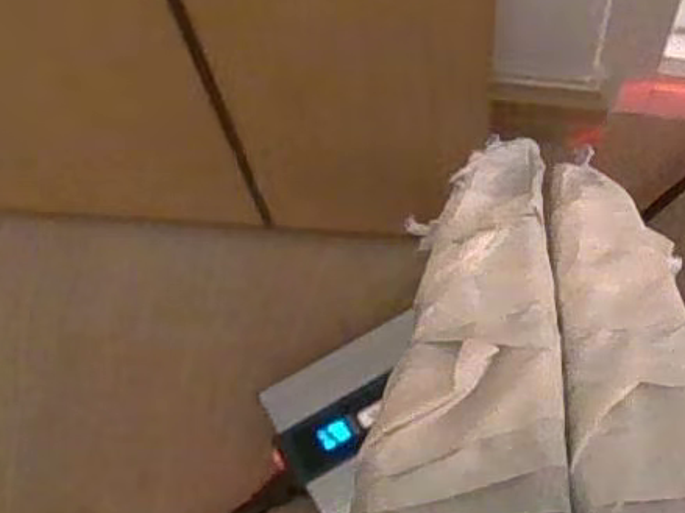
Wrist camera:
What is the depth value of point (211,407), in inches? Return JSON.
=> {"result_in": 29.3}
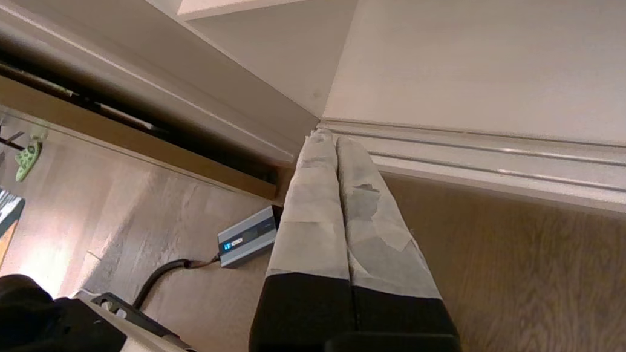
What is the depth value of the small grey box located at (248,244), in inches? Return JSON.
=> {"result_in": 41.7}
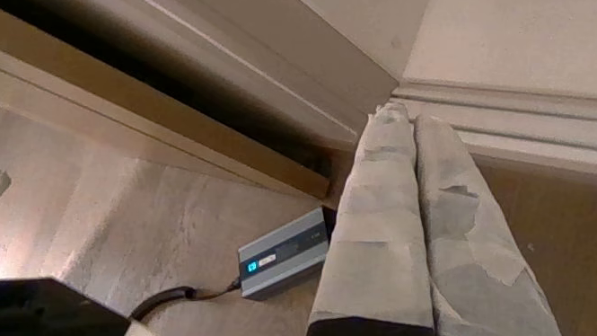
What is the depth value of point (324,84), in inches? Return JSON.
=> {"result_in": 35.3}
